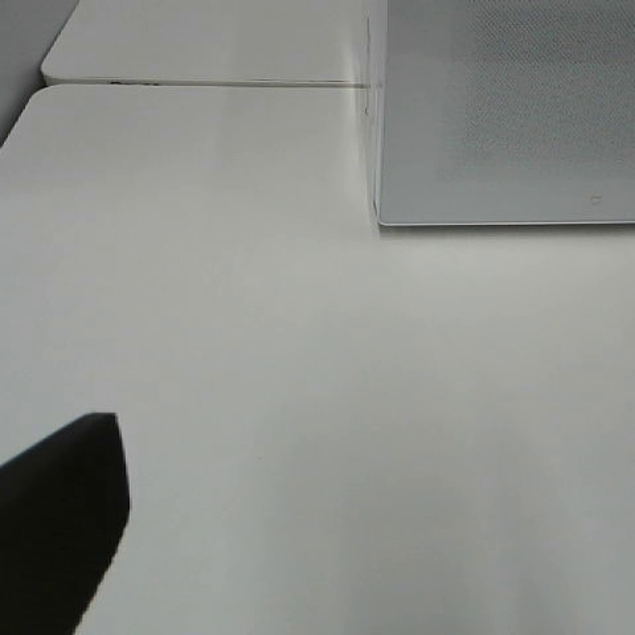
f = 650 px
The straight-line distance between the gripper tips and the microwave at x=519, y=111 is 37 centimeters.
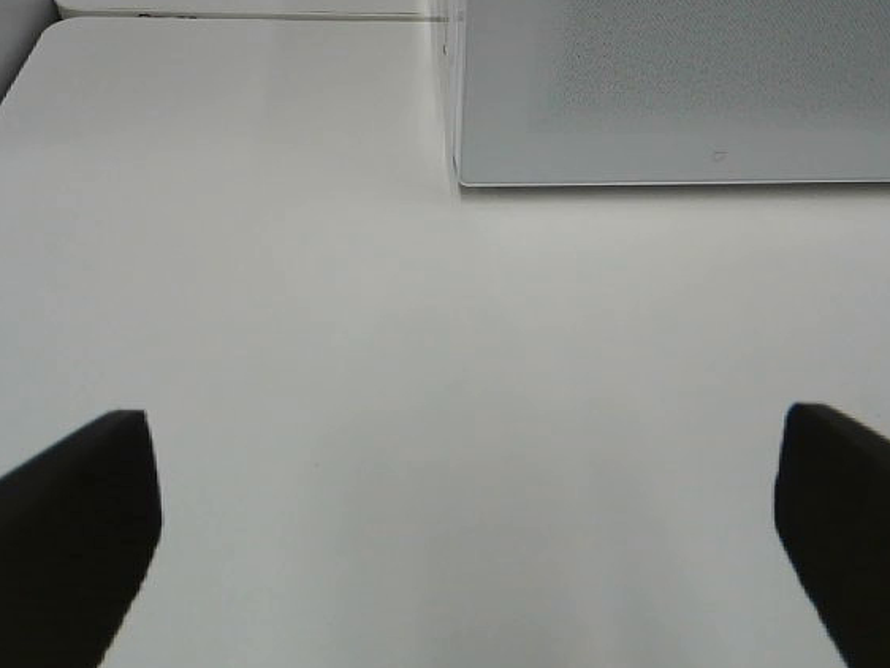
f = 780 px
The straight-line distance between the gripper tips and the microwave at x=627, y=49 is 37 centimeters.
